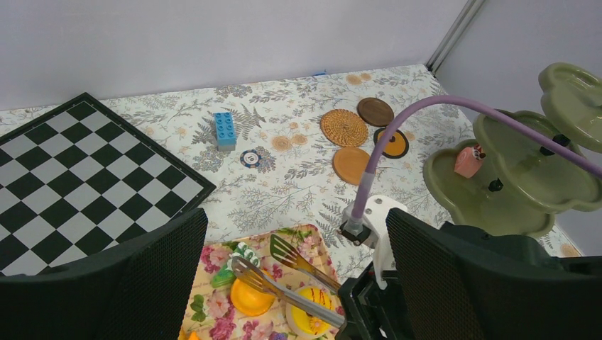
Prompt: what is distance between the spot at column 249, row 186 and the pink pastry at column 468, row 161
[cm] Number only.
Response: 45.5

Prompt: Compute the depth of the spot at column 297, row 284 in camera coordinates. [cm] Number only.
Response: 46.6

Prompt: Tell me which of the spot at column 249, row 186 and the pink pastry at column 468, row 161 is more distant from the lens.
Response: pink pastry at column 468, row 161

Prompt: quick q: the spot at column 81, row 247 farther from cam than the spot at column 553, row 52? Yes or no?
Response: No

